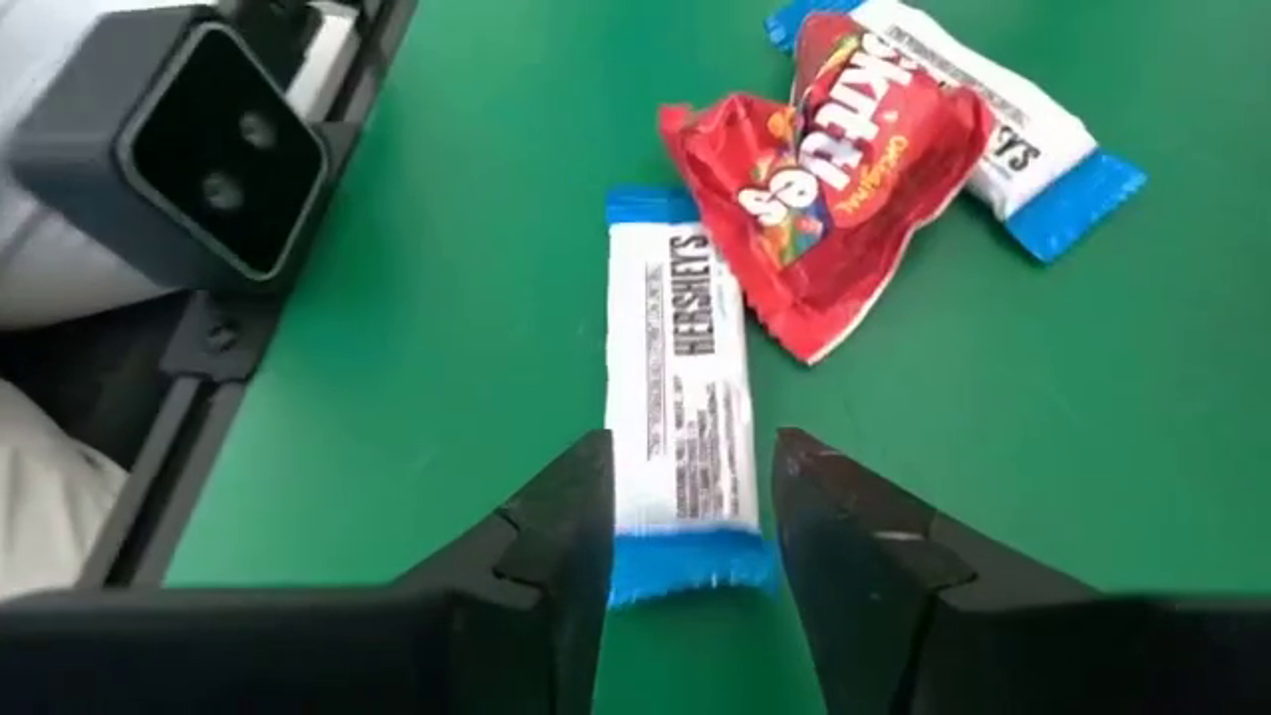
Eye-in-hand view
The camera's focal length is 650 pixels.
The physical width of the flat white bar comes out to 2.9 cm.
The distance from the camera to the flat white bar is 13.3 cm.
